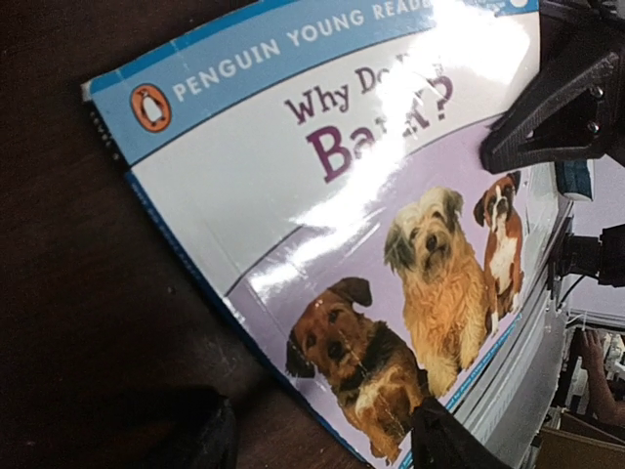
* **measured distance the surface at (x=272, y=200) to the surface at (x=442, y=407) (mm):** 76
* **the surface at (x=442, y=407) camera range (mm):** 81
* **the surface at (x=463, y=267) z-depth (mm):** 152
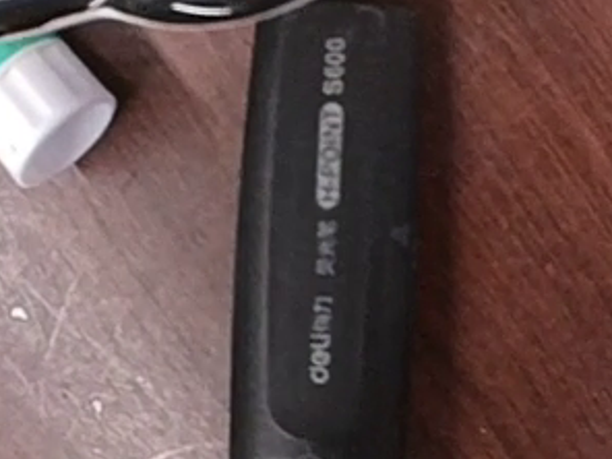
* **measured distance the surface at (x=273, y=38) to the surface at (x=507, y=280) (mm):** 50
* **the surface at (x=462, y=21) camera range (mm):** 102
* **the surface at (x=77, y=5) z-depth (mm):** 67
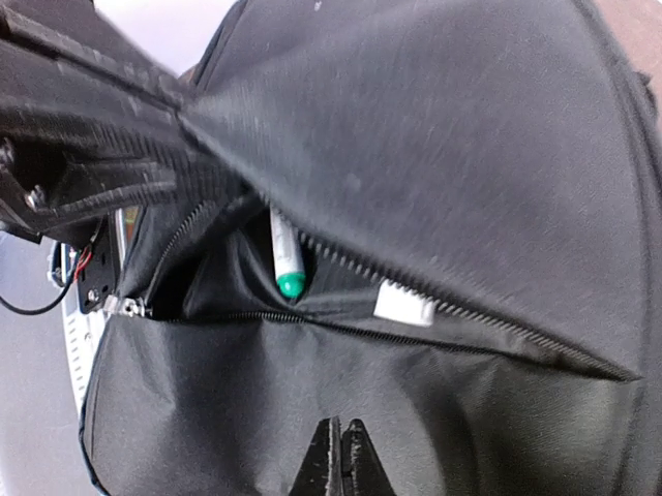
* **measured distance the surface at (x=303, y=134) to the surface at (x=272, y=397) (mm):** 126
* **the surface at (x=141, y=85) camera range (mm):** 62
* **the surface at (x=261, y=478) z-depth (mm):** 140
